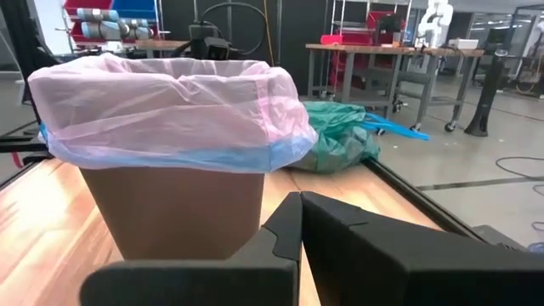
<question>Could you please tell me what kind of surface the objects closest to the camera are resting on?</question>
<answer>A light wooden tabletop</answer>
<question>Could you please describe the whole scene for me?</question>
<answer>A brown bin lined with a translucent pink bag stands on a wooden tabletop, with a crumpled green plastic bag beside it. Black gripper fingers reach in from the bottom of the view. Behind them is a workshop or lab-like room with workbenches, red storage racks and cables on a pale floor.</answer>
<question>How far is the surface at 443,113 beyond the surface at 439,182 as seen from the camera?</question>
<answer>about 6.1 ft</answer>
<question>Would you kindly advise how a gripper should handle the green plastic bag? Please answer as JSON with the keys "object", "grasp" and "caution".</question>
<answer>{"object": "green plastic bag", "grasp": "pinch a gathered fold of the plastic and lift slowly", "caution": "the thin plastic may tear or slip, so avoid pulling sharply"}</answer>
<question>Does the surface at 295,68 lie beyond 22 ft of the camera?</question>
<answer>nope</answer>
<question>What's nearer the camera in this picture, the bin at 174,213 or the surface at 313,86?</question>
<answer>the bin at 174,213</answer>
